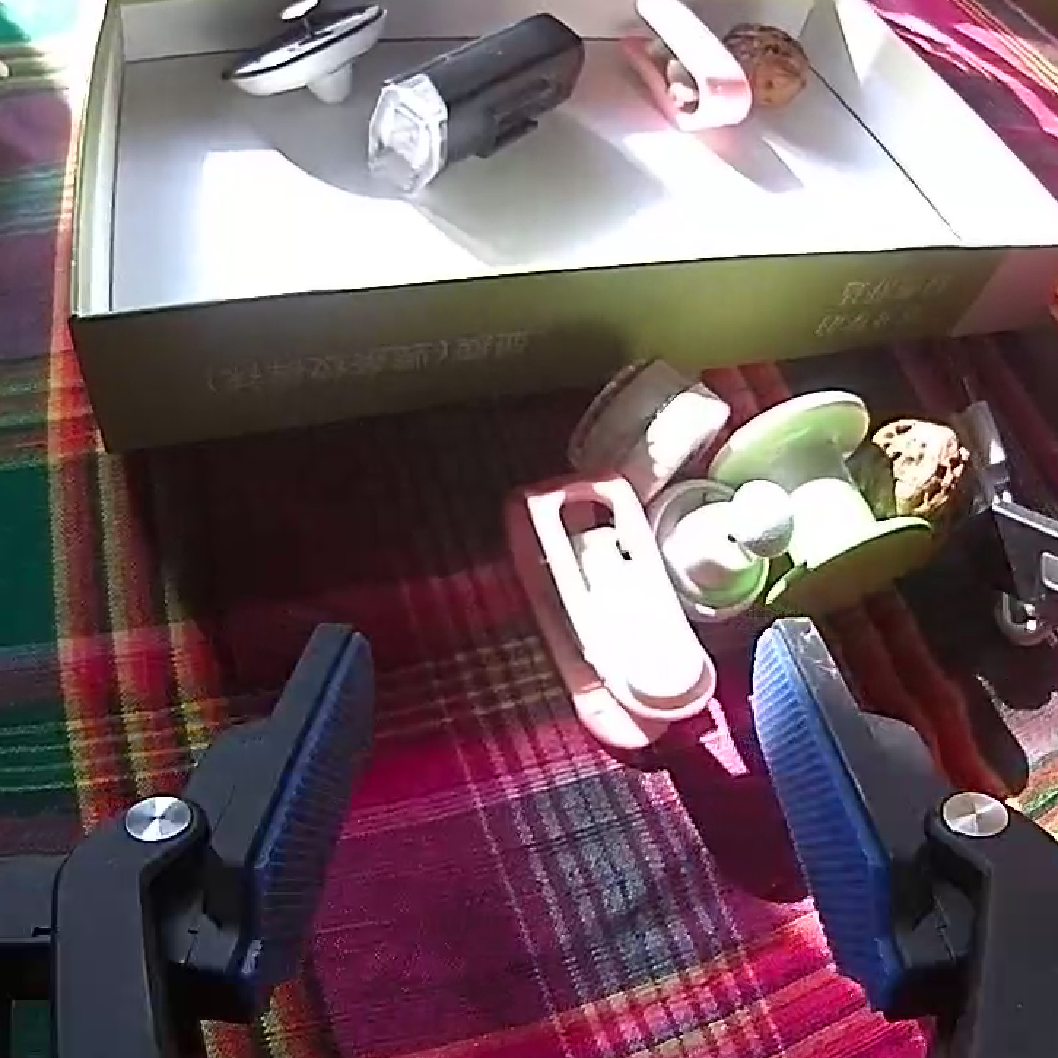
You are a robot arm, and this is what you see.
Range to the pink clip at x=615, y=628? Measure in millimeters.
Estimated at 137 millimeters.
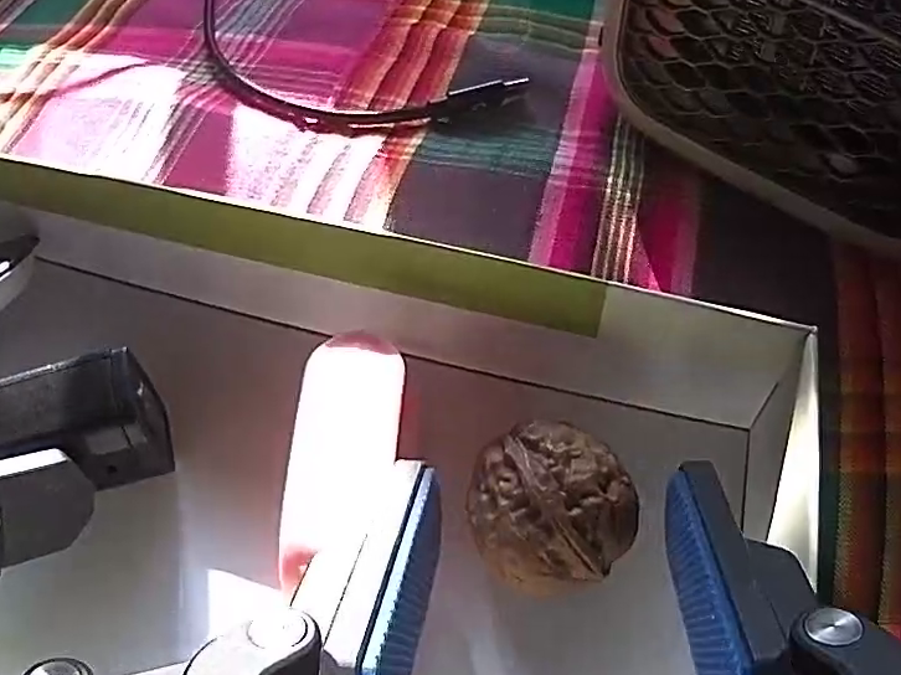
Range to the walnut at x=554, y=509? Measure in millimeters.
Estimated at 117 millimeters.
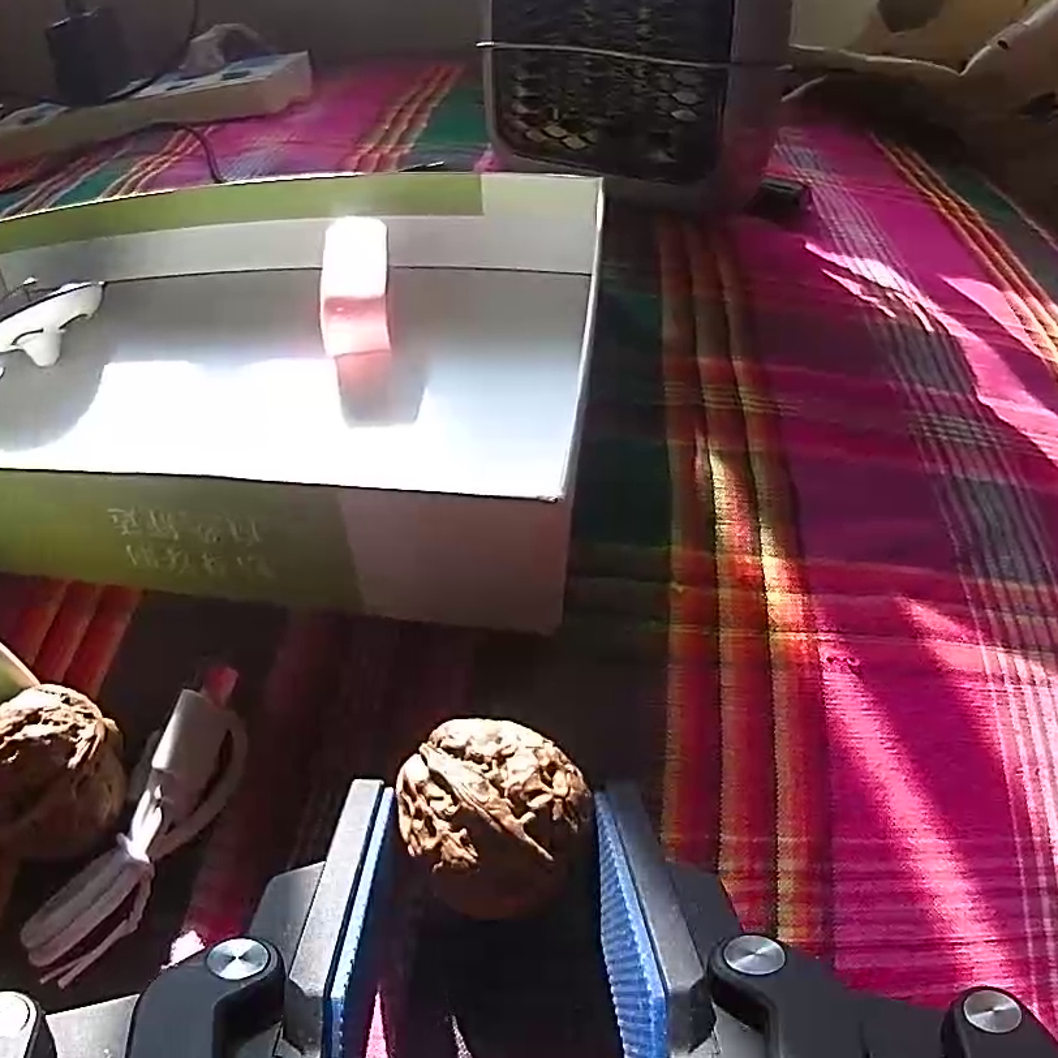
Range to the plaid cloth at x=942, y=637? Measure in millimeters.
Estimated at 150 millimeters.
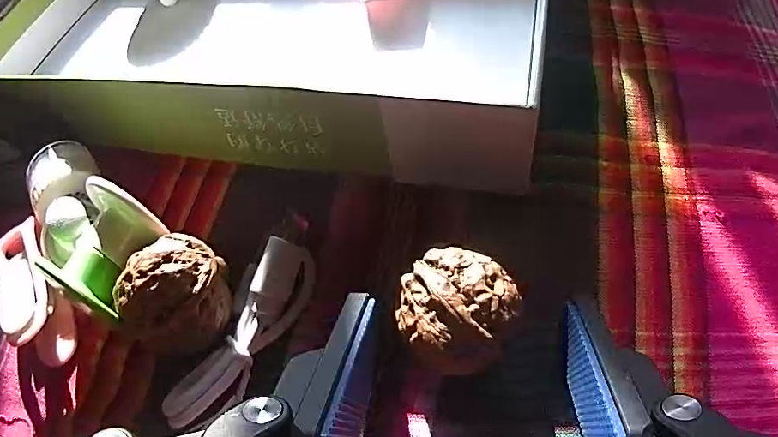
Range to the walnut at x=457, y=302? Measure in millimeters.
Estimated at 108 millimeters.
